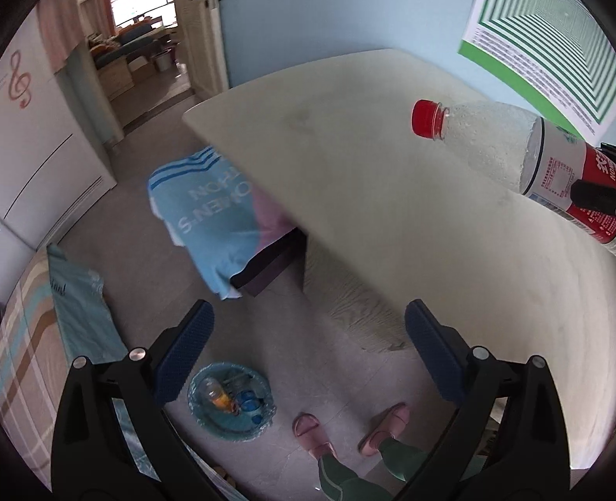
Could you estimate how far the blue bag near (230, 402) is from the camera?
[A] 0.583 m
[B] 1.100 m
[C] 2.078 m
A
Could you estimate how far the light blue shirt near (207, 218) is from the camera?
[A] 0.544 m
[B] 0.799 m
A
Could you estimate how far point (214, 254) is from the camera?
[A] 5.110 m
[B] 1.115 m
[C] 2.387 m
[D] 0.521 m
D
Could you estimate how far point (331, 112) is from the camera?
[A] 0.169 m
[B] 0.095 m
[C] 0.299 m
[D] 0.530 m
C
Could you estimate how far point (168, 80) is from the camera?
[A] 12.548 m
[B] 3.445 m
[C] 6.575 m
[D] 1.805 m
D
Could you estimate how far point (393, 399) is from the camera?
[A] 0.445 m
[B] 0.739 m
[C] 1.228 m
[D] 2.040 m
B
Taking 0.2 m as the threshold, is point (386, 75) beyond it from the camera?
[A] No
[B] Yes
B
distance camera point (225, 374)
[A] 0.655 m
[B] 0.267 m
[C] 0.170 m
[D] 0.418 m
A
